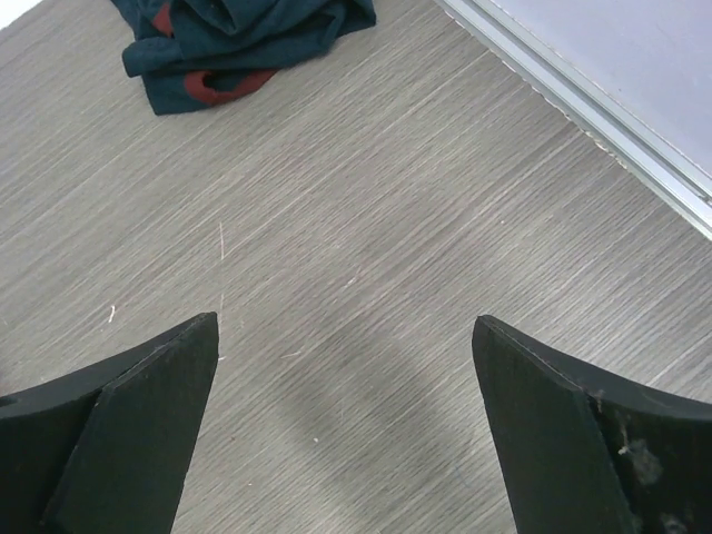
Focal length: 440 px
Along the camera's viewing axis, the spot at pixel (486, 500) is 9 in out.
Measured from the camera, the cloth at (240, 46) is 12 in away.
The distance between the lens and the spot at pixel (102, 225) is 13 in.
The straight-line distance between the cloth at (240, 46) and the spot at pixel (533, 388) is 12 in.
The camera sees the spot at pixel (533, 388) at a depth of 4 in.
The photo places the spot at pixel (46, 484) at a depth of 3 in.
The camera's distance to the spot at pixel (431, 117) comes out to 12 in.
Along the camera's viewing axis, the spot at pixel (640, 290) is 10 in out.
